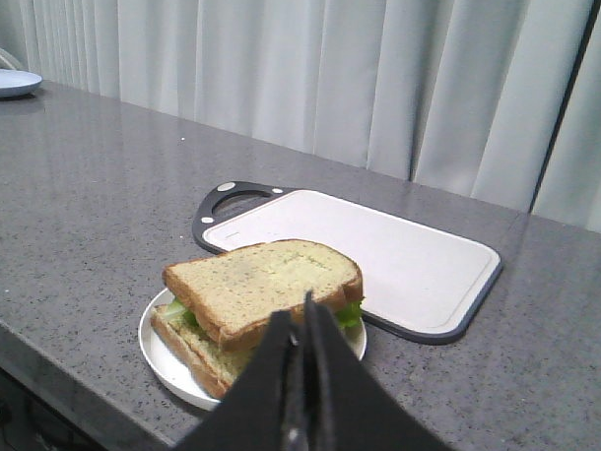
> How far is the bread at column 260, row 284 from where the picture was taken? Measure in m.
0.373m
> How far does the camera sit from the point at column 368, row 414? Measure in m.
0.072m
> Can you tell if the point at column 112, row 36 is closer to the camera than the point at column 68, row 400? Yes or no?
no
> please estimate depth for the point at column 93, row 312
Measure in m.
0.427m
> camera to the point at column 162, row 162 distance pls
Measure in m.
0.806m
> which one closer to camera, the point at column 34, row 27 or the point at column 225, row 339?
the point at column 225, row 339
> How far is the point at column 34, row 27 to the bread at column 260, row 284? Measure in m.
1.267m
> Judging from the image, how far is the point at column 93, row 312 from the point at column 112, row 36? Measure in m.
0.909m
